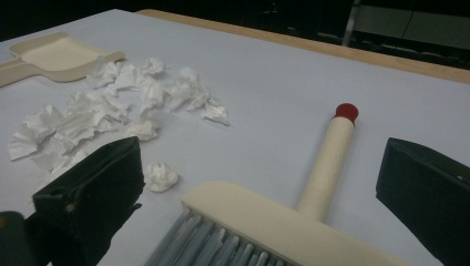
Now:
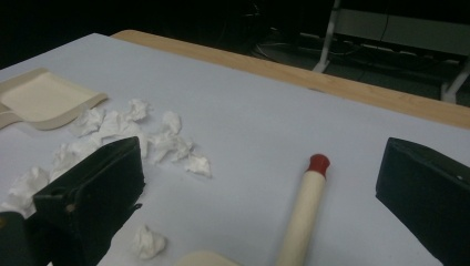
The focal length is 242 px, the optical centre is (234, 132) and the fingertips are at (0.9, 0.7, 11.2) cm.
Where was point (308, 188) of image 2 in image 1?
[336, 131]
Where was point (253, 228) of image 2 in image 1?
[274, 169]
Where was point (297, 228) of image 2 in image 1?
[324, 168]
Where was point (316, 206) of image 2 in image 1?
[345, 147]
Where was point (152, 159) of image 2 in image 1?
[167, 107]
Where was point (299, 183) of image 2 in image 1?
[325, 129]
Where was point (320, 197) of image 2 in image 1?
[349, 142]
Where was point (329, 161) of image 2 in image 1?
[358, 110]
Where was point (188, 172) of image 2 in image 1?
[205, 120]
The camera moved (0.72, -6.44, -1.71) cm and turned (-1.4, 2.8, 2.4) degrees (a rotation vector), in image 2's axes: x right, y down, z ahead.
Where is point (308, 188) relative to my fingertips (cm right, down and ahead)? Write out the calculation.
Match in image 1: (336, 131)
Lens distortion: small
With the camera's turn undone = (336, 131) rotated by (1.4, -2.8, -2.4) degrees = (322, 121)
Shift in y = 121 - 188 = -67 px
Pixels from centre = 121 - 132 = -11 px
Depth = (focal length * move down - pixels from centre * move ahead) / shift = (242 * (-6.44) - (-11) * (-1.71)) / (-67) = (-1558.48 - 18.81) / (-67) = -1577.29 / (-67) = 23.5 cm
Right of the camera = (x - centre x) * depth / focal length = (308 - 234) * 23.5 / 242 = 7.2 cm
Down from the camera = (y - centre y) * depth / focal length = (188 - 132) * 23.5 / 242 = 5.4 cm
From the fingertips = (right, down, depth) - fingertips = (7.2, 5.4, 23.5) - (0.9, 0.7, 11.2) = (6.3, 4.7, 12.3) cm
Between the fingers? no
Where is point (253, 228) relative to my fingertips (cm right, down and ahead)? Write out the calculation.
Match in image 1: (274, 169)
Lens distortion: small
With the camera's turn undone = (274, 169) rotated by (1.4, -2.8, -2.4) degrees = (263, 161)
Shift in y = 161 - 228 = -67 px
Pixels from centre = 161 - 132 = 29 px
Depth = (focal length * move down - pixels from centre * move ahead) / shift = (242 * (-6.44) - 29 * (-1.71)) / (-67) = (-1558.48 - (-49.59)) / (-67) = -1508.89 / (-67) = 22.5 cm
Right of the camera = (x - centre x) * depth / focal length = (253 - 234) * 22.5 / 242 = 1.8 cm
Down from the camera = (y - centre y) * depth / focal length = (228 - 132) * 22.5 / 242 = 8.9 cm
From the fingertips = (right, down, depth) - fingertips = (1.8, 8.9, 22.5) - (0.9, 0.7, 11.2) = (0.9, 8.2, 11.3) cm
Between the fingers? no
